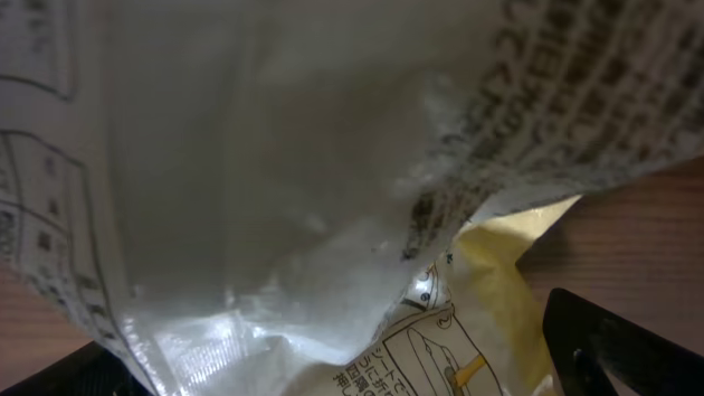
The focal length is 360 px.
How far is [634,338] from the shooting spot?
67 mm

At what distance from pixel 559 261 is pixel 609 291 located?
0.03 metres

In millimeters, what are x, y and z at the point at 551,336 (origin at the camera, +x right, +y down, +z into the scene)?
(51, 35, 92)

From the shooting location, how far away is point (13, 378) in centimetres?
15.9

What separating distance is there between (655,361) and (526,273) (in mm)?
60

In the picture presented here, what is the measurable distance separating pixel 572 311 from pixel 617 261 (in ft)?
0.17

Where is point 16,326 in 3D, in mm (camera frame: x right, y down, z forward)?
(-121, 46, 129)

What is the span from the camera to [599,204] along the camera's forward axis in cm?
10.0

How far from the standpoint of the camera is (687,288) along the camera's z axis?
0.434 feet

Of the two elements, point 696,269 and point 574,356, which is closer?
point 574,356

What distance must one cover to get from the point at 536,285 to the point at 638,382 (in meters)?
0.06

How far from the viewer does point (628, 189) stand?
96 mm

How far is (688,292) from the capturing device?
0.440 feet

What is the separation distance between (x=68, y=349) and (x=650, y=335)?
0.19m

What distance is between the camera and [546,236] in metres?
0.11

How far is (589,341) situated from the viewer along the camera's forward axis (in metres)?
0.08

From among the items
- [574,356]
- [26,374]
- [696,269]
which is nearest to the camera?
[574,356]

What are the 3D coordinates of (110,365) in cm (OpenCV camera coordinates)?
(-4.7, 3.3, 7.0)

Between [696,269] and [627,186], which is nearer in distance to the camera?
[627,186]

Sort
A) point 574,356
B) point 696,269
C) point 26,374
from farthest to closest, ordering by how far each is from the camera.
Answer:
1. point 26,374
2. point 696,269
3. point 574,356

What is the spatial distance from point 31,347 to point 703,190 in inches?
9.18

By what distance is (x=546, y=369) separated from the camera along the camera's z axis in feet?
0.30
